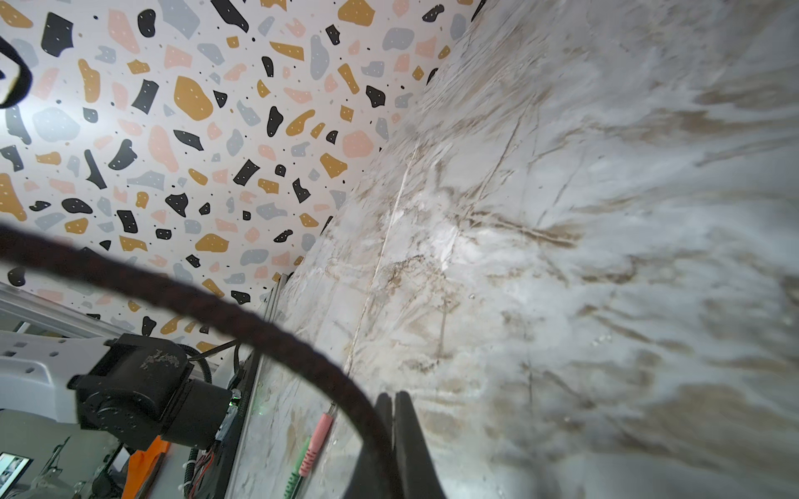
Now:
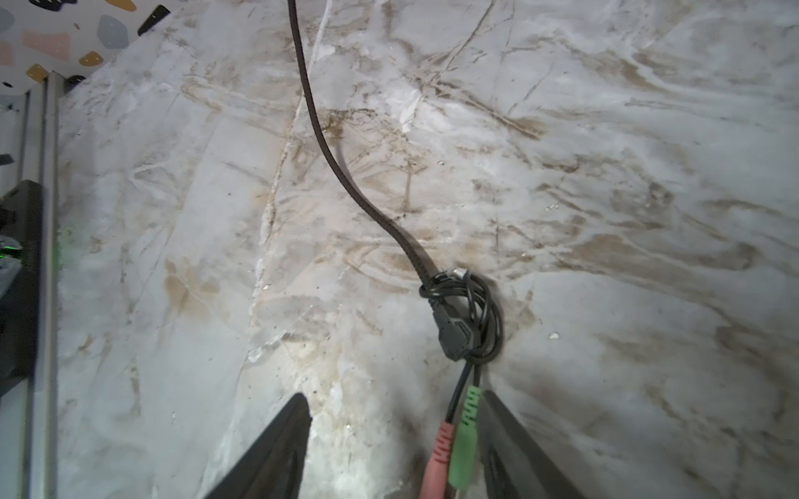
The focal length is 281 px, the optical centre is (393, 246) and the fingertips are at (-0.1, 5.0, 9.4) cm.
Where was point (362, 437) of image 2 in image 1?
out of view
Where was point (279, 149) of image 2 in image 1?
[362, 304]
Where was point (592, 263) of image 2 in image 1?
[687, 444]
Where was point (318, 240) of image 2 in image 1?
[373, 392]
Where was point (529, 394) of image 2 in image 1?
out of view
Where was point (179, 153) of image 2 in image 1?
[315, 317]
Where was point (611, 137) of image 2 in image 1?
[681, 218]
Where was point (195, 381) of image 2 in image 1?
out of view
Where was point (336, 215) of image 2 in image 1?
[387, 364]
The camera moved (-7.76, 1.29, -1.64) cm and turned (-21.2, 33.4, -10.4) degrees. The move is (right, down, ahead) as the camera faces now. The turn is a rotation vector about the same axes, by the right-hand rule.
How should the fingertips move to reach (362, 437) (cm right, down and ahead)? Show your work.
Match in image 1: out of view, so can't triangulate
Estimated depth ≈ 12.8 cm
Right of the camera ≈ -1.4 cm
Down from the camera ≈ 8.1 cm
From the fingertips = (right, down, depth) - fingertips = (-1.4, 8.1, 12.8) - (-0.1, 5.0, 9.4) = (-1.3, 3.1, 3.4) cm
Between the fingers? no
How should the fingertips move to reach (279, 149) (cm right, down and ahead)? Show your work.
Match in image 1: (362, 304)
Lens distortion: small
With the camera's turn undone = (362, 304) rotated by (21.2, -33.4, 10.4) degrees = (156, 170)
Disparity in x = 156 - 279 = -123 px
Pixels from centre = 156 - 393 = -237 px
Depth = (focal length · move right - pixels from centre · move ahead) / disparity = (281 · (-7.76) - (-237) · (-1.64)) / (-123) = (-2180.56 - 388.68) / (-123) = -2569.24 / (-123) = 20.9 cm
Right of the camera ≈ -8.5 cm
Down from the camera ≈ -6.8 cm
From the fingertips = (right, down, depth) - fingertips = (-8.5, -6.8, 20.9) - (-0.1, 5.0, 9.4) = (-8.4, -11.8, 11.5) cm
Between the fingers? no
